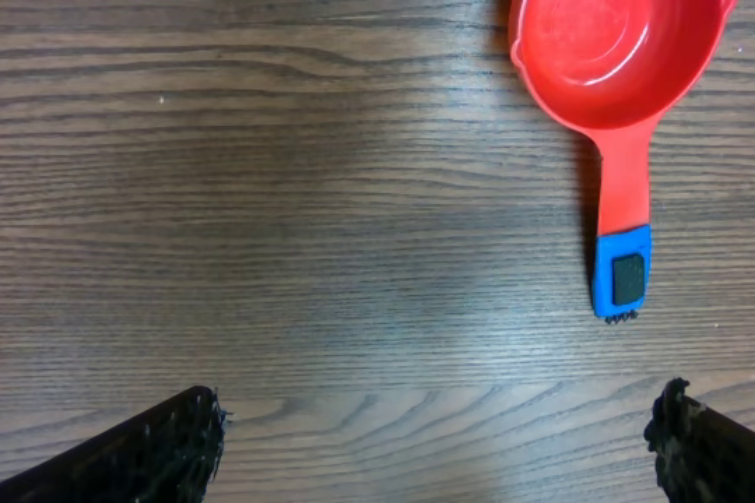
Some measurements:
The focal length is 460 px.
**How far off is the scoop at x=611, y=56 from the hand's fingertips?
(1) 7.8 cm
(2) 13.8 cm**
(2) 13.8 cm

